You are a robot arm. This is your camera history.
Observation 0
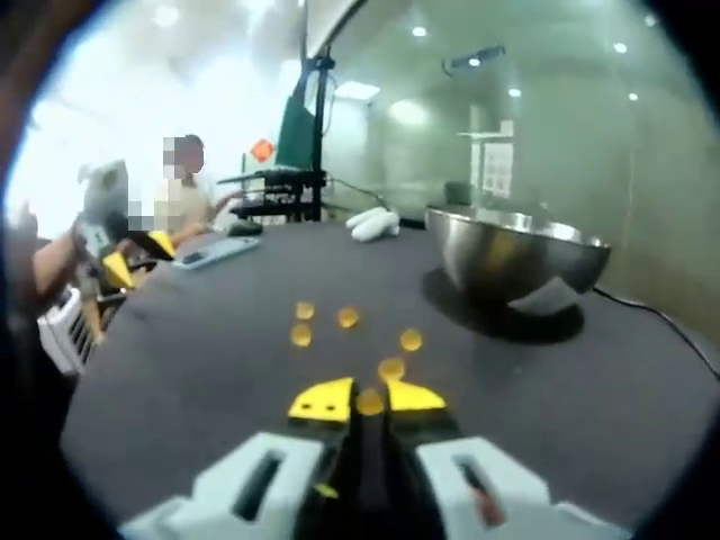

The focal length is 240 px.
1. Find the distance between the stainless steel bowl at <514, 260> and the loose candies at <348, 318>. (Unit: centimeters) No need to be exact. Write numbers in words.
thirteen centimetres
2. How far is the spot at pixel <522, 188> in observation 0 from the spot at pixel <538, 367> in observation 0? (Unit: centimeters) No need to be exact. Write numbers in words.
forty-six centimetres
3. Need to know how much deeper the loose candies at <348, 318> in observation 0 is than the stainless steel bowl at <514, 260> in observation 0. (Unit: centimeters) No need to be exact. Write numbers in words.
six centimetres
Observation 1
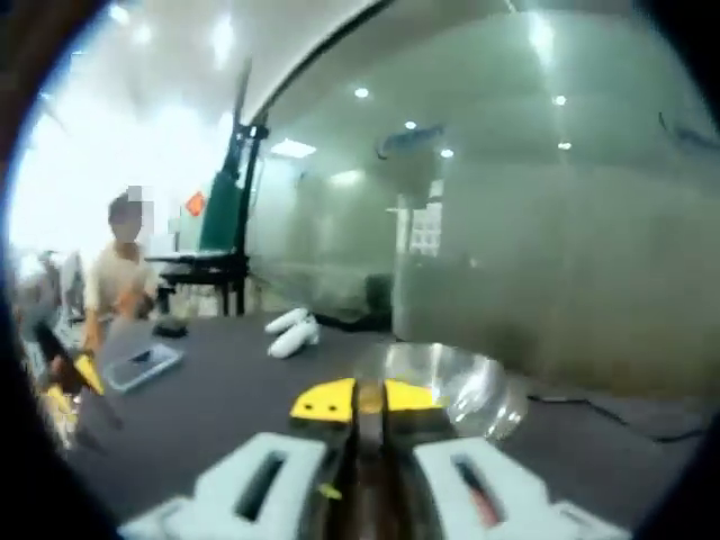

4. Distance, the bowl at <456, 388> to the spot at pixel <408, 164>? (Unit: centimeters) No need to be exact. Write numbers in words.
fifty-four centimetres
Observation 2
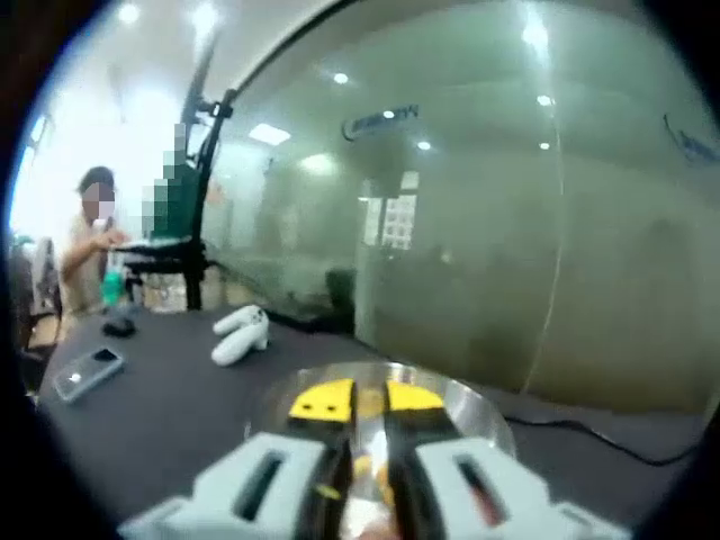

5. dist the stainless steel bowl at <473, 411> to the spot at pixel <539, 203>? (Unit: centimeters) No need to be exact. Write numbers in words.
thirty-two centimetres
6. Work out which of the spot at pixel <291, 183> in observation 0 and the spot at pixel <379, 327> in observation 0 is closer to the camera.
the spot at pixel <379, 327> in observation 0
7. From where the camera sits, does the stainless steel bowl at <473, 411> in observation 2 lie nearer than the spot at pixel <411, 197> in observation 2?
yes
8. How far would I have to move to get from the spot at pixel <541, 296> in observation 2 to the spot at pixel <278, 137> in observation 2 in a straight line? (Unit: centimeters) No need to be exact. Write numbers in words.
one hundred two centimetres
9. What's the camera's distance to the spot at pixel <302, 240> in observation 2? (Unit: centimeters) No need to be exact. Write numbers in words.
seventy-one centimetres
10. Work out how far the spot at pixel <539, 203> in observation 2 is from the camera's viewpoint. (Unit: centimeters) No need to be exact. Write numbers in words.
thirty centimetres
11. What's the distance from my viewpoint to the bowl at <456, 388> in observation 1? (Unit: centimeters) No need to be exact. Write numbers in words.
twenty-four centimetres
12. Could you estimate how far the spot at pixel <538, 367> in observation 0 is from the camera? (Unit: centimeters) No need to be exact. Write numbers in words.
thirteen centimetres
